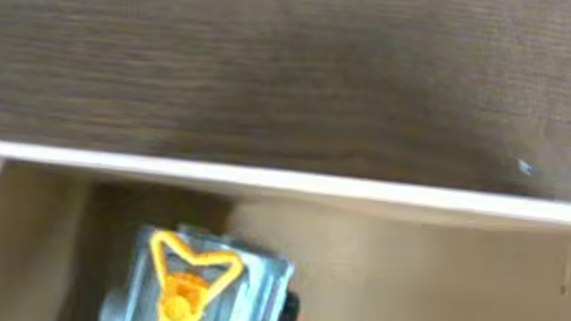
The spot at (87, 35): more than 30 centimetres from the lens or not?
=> No
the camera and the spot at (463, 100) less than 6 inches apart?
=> No
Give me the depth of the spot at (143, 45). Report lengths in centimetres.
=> 23.4
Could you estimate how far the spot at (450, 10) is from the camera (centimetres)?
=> 23.2
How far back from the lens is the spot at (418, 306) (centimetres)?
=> 21.3
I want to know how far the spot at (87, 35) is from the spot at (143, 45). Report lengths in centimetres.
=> 2.6
